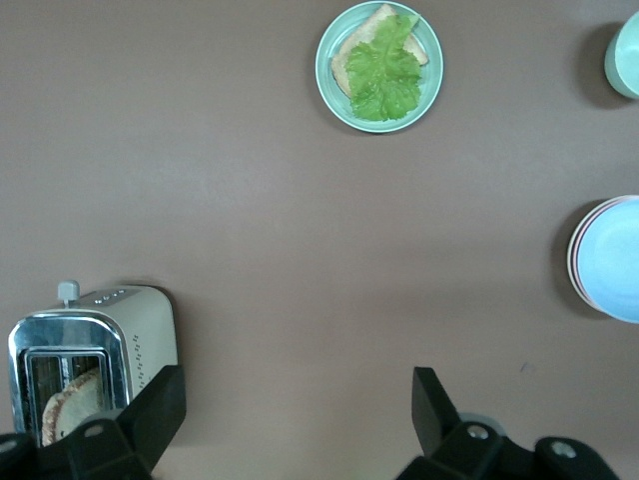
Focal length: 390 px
**What distance is the point at (398, 277) from the camera at?
A. 2.648 meters
B. 1.316 meters
C. 0.654 meters**
C.

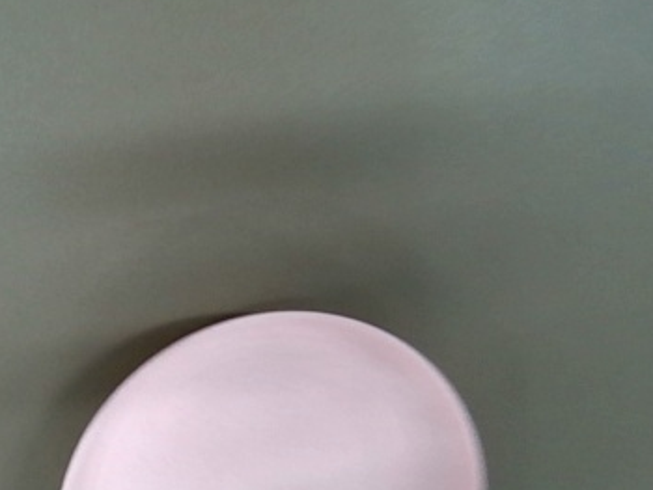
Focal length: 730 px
**What distance is the point at (540, 222) from the camera at?
A. 0.373 meters
B. 0.691 meters**
A.

